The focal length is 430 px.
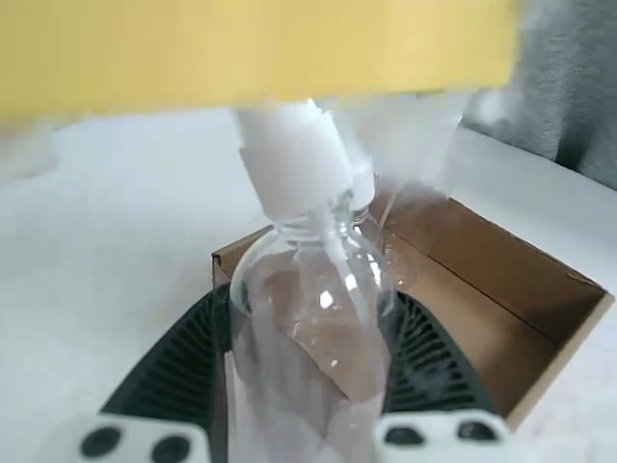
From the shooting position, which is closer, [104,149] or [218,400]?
[218,400]

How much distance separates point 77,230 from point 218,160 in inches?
5.21

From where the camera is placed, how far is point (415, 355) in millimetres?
98

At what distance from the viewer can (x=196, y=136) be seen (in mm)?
412

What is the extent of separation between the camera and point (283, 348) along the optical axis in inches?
4.21

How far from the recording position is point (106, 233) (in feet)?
0.98

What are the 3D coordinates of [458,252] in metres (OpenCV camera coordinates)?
(0.097, 0.014, 0.300)

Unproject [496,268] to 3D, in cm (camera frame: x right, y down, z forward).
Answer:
(11.6, 2.4, 28.3)

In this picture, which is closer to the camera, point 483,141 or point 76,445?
point 76,445

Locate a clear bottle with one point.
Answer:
(304, 362)

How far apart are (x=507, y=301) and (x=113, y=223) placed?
0.28 meters

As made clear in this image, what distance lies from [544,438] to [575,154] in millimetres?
328

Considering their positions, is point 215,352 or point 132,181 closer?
point 215,352

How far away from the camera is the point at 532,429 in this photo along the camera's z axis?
232mm

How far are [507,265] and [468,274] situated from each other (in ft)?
0.10

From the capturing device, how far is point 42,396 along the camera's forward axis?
8.30 inches

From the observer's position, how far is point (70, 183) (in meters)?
0.33

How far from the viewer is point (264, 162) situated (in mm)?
93
